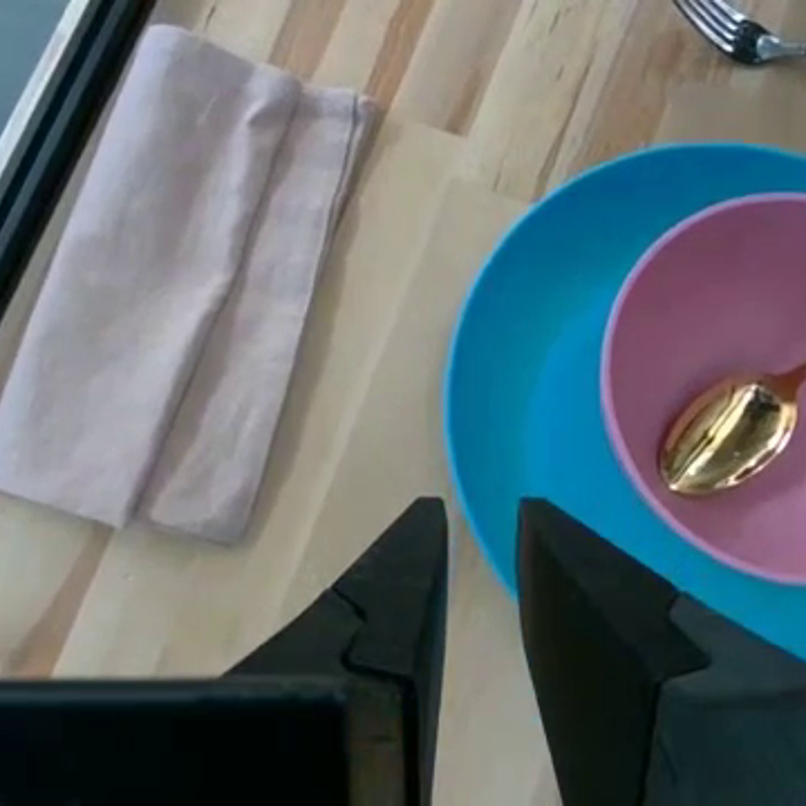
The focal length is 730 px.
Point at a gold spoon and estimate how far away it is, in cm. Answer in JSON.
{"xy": [730, 428], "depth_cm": 31.0}
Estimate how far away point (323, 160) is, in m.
0.365
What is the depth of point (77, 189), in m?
0.362
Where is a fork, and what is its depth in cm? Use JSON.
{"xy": [737, 34], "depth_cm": 38.0}
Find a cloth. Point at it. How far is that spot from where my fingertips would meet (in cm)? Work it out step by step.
Where the fingertips would meet: at (494, 537), depth ~ 11.0 cm
Cloth: at (144, 392), depth ~ 33.8 cm
Ahead = object depth - fingertip depth = 33.8 - 11.0 = 22.8 cm
Right of the fingertips ~ -14.2 cm
Down from the fingertips ~ -2.7 cm
Straight-line distance = sqrt(ahead**2 + right**2 + down**2) = sqrt(22.8**2 + (-14.2)**2 + (-2.7)**2) = 27.0 cm
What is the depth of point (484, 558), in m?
0.309
